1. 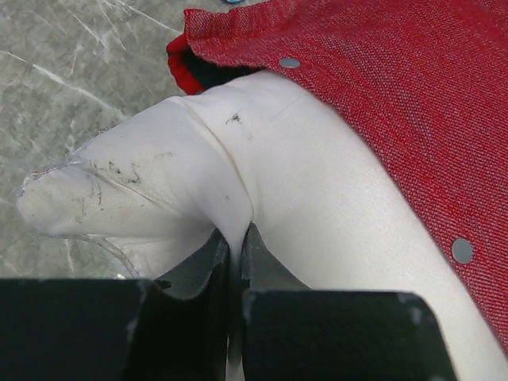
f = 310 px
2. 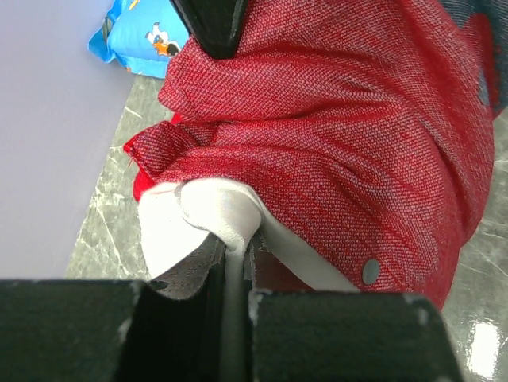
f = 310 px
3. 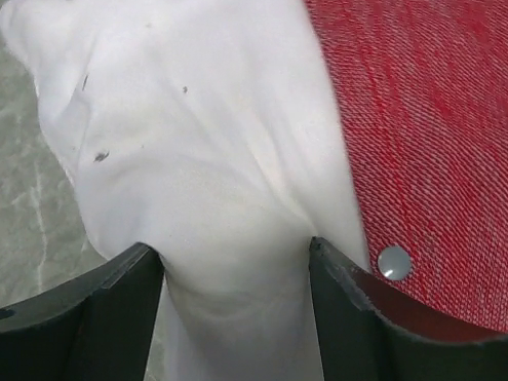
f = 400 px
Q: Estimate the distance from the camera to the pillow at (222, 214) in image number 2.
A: roughly 0.120 m
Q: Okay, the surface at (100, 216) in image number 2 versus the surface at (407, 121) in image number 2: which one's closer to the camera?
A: the surface at (407, 121) in image number 2
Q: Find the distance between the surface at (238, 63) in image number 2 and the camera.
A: roughly 0.143 m
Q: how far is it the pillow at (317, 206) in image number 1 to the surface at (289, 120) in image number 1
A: roughly 0.047 m
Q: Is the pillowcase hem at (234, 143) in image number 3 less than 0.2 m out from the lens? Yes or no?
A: yes
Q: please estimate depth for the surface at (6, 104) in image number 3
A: roughly 0.342 m
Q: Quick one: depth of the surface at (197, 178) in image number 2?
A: roughly 0.136 m
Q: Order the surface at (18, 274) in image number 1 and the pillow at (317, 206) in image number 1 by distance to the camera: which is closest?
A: the pillow at (317, 206) in image number 1
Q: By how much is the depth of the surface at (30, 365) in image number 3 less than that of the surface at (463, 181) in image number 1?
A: 0.103 m
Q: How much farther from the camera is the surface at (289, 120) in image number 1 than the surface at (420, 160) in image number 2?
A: 0.022 m
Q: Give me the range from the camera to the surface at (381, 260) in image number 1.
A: roughly 0.145 m
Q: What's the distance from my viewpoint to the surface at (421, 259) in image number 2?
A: roughly 0.144 m
